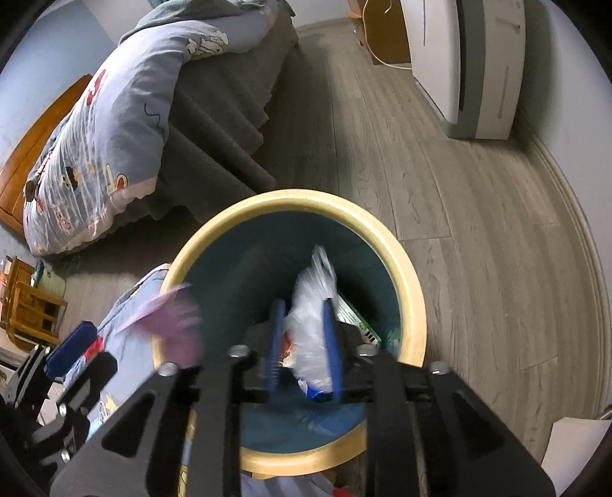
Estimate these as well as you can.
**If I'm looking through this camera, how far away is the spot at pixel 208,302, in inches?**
10.7 inches

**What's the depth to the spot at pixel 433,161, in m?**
0.501 meters

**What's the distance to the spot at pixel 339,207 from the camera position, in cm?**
19.9 centimeters

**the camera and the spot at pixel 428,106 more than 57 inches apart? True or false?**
False

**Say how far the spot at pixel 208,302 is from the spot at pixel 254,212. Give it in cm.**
12.8 centimeters

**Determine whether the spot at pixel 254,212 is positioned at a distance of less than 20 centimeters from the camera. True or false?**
False

